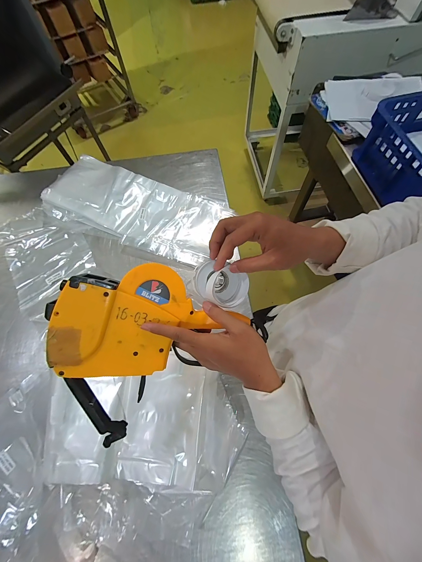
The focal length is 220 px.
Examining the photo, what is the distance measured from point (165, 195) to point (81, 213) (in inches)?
10.04

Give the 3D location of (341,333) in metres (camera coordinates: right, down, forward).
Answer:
(0.165, 0.067, 0.282)

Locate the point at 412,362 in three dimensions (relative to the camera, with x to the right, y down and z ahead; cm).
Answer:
(16.4, 6.7, 18.2)

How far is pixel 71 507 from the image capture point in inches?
16.33

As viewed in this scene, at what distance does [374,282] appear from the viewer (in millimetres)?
264

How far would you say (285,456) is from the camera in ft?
0.91

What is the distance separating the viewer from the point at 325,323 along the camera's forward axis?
32.0 centimetres

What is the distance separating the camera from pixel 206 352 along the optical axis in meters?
0.29

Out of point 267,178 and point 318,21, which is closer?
point 318,21

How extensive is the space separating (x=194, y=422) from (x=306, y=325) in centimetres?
28.7

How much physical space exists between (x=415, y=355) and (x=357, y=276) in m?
0.14

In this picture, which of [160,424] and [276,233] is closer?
[276,233]

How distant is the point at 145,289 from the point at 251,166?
6.221ft

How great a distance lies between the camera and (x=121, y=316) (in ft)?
0.94

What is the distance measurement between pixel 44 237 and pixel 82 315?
53.0cm

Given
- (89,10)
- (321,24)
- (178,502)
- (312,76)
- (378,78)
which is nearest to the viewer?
(178,502)

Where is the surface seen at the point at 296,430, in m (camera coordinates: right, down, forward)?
(0.105, 0.185, 0.277)

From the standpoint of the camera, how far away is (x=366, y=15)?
824 mm

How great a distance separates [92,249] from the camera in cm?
63.6

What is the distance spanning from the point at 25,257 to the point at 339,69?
1383 mm

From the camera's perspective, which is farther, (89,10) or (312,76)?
(89,10)

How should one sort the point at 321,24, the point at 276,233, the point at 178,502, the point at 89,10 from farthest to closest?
1. the point at 89,10
2. the point at 321,24
3. the point at 178,502
4. the point at 276,233

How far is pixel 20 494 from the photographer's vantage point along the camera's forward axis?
41.1cm
